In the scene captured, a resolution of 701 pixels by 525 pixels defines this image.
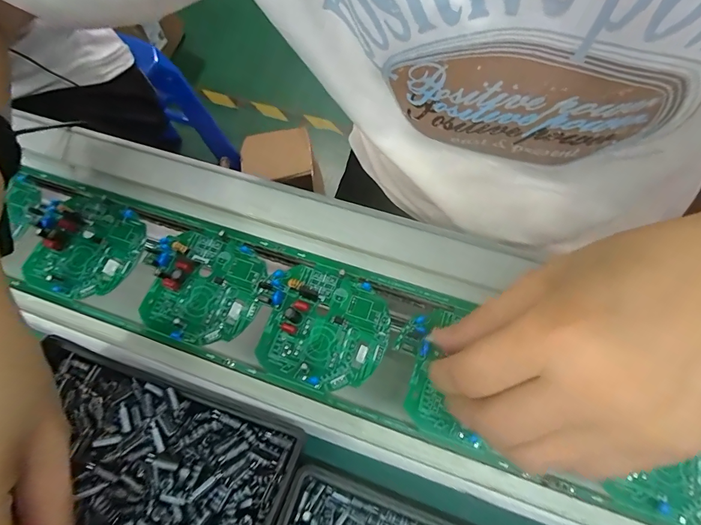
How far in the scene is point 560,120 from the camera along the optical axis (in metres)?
0.226

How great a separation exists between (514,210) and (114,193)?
330 mm

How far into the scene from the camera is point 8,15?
265 mm

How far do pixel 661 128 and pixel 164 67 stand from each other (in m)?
0.859

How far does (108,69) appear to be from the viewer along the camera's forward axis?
60.6cm

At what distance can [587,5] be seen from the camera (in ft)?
0.550

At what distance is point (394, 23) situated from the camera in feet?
0.680

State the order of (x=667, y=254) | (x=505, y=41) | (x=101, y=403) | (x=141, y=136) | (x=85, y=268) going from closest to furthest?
(x=667, y=254) → (x=505, y=41) → (x=101, y=403) → (x=85, y=268) → (x=141, y=136)

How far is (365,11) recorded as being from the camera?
214mm

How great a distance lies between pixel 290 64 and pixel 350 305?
1.589 m

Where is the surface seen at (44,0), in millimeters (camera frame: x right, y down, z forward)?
(-186, -160, 238)

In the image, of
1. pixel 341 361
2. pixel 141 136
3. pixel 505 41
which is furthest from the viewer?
pixel 141 136

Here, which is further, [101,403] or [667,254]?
[101,403]

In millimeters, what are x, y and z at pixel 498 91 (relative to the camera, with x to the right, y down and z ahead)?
(84, -97, 222)

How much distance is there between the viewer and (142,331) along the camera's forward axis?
0.279 metres

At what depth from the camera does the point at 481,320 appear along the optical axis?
0.184m

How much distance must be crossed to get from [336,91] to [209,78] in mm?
1352

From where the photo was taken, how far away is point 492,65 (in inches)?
8.25

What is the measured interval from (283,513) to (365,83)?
0.267 meters

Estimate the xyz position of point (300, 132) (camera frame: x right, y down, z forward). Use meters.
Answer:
(-0.142, -0.375, 1.124)

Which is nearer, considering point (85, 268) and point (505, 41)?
point (505, 41)

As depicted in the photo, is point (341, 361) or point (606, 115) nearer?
point (606, 115)

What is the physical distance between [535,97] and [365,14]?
4.14 inches
